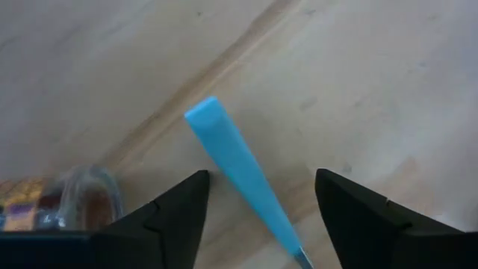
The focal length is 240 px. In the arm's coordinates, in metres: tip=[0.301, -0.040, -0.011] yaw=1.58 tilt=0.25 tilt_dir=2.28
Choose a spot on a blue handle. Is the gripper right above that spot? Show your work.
Blue handle: at (235, 168)
Where the gripper would land: (263, 178)
Error right in the picture ~ -0.014 m
Error up in the picture ~ 0.007 m
Picture right, in the arm's axes = (cos(yaw), sin(yaw)) = (cos(1.58), sin(1.58)) = (-0.009, 1.000)
Picture up, in the arm's axes = (-sin(yaw), cos(yaw)) = (-1.000, -0.009)
Move = error right * picture right + error up * picture up = -0.014 * (-0.009, 1.000) + 0.007 * (-1.000, -0.009) = (-0.007, -0.014) m
Goal = tip + move = (0.301, -0.040) + (-0.007, -0.014) = (0.294, -0.054) m
Distance to move = sqrt((-0.007)**2 + (-0.014)**2) = 0.016 m
Lined up (within 0.02 m)? 0.016 < 0.02, so yes
